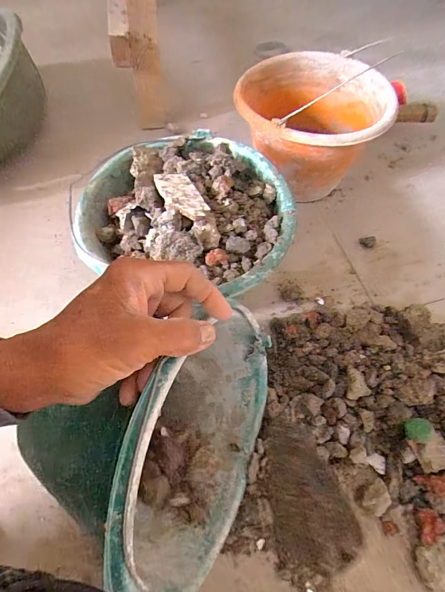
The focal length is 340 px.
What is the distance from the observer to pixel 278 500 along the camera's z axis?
1.367 feet

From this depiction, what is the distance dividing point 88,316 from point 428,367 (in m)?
0.44

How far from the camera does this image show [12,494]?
43.4 cm

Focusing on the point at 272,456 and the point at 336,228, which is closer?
the point at 272,456

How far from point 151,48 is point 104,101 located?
329 mm

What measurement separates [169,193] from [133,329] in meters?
0.22

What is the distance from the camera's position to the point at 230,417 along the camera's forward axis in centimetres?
45.1

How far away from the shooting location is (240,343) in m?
0.40

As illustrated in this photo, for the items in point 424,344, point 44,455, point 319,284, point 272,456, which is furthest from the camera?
point 319,284

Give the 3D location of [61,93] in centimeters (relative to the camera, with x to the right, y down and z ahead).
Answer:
(-44.5, -56.2, 94.9)

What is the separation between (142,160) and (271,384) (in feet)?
1.16

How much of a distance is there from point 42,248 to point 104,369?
51.9 centimetres

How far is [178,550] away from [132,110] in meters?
0.97

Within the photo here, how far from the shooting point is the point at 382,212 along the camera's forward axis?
2.123 ft

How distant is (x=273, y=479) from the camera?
426 millimetres

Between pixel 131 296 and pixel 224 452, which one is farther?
pixel 224 452

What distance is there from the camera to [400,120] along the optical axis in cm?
69.6

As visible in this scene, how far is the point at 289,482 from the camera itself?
0.42m

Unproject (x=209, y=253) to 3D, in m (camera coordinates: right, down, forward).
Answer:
(-0.014, -0.047, 0.379)

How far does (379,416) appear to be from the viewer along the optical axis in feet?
1.43

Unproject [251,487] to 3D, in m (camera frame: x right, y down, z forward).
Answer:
(0.036, 0.237, 0.424)

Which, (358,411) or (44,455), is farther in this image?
(358,411)

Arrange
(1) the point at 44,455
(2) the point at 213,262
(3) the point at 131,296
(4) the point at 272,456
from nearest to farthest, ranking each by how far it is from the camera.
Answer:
(3) the point at 131,296 < (1) the point at 44,455 < (2) the point at 213,262 < (4) the point at 272,456
